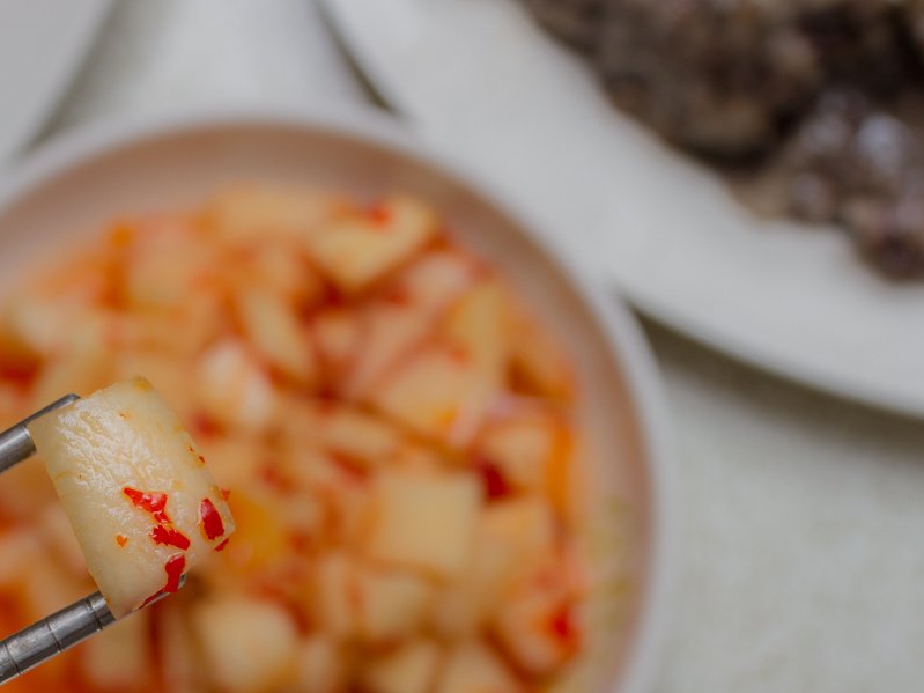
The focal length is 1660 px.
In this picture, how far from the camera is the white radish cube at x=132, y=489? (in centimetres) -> 17
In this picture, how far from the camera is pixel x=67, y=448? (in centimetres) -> 17
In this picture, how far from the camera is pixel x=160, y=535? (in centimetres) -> 17
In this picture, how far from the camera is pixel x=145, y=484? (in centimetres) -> 17
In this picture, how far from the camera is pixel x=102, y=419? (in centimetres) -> 17
